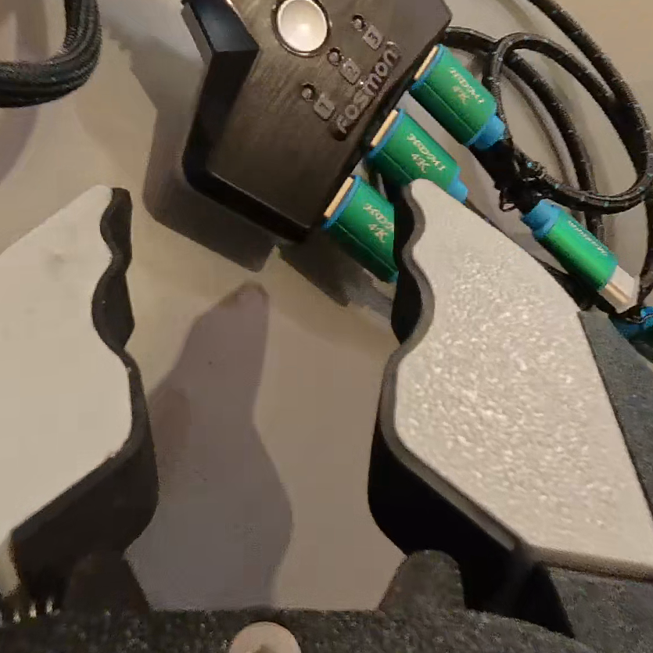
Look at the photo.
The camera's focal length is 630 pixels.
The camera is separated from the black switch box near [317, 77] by 0.156 m.
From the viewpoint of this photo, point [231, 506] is 0.160 m away.
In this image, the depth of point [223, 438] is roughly 0.162 m.
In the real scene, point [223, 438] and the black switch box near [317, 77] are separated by 0.095 m, point to point.
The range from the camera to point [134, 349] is 0.151 m.
